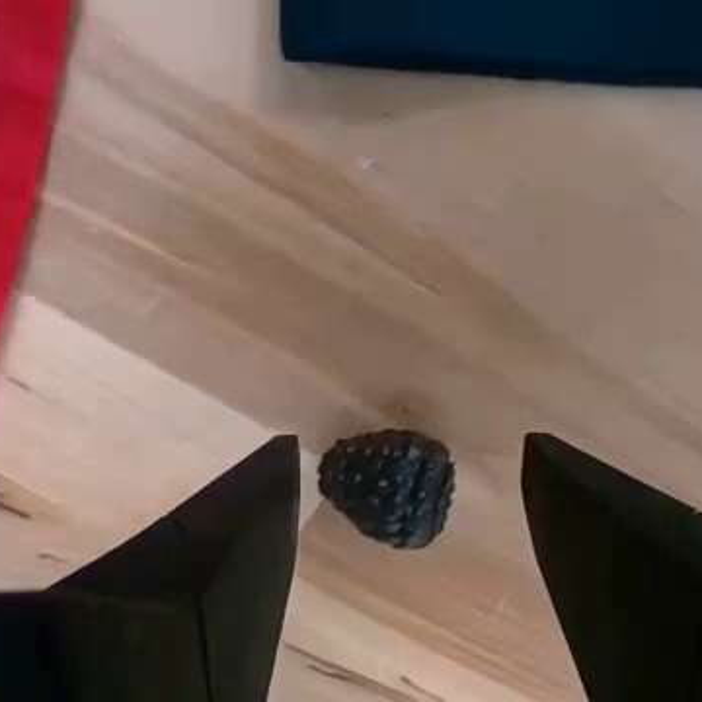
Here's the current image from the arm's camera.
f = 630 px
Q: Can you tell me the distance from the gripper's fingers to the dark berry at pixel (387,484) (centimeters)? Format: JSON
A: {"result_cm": 1.5}
